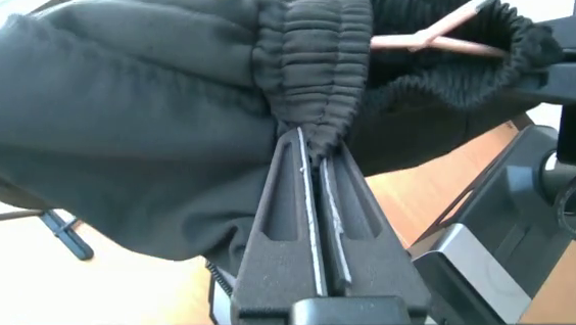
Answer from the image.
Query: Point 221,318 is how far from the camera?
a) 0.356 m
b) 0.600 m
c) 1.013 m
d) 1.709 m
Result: c
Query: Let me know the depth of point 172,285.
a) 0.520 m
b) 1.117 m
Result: b
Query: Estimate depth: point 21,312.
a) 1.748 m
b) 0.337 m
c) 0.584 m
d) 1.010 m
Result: d
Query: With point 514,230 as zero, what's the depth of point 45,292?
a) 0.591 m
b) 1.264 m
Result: a
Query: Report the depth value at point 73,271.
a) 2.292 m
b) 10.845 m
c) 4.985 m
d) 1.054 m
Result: d
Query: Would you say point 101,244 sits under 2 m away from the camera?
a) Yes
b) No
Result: a
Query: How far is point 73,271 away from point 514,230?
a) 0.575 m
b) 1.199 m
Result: b
